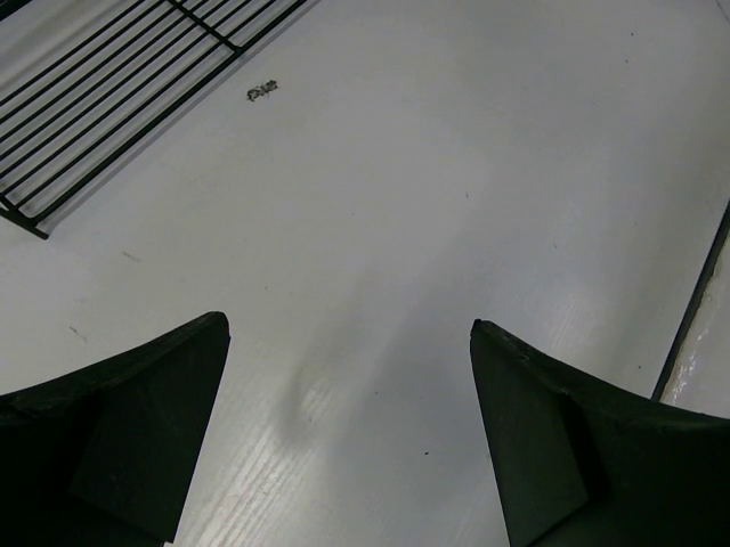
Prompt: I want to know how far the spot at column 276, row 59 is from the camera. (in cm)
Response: About 38.9 centimetres

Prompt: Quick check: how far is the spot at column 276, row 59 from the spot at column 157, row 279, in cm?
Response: About 21.5 centimetres

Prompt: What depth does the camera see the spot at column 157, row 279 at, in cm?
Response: About 32.6 centimetres

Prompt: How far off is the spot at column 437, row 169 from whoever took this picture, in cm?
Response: About 36.5 centimetres

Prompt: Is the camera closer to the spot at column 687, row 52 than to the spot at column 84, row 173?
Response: No

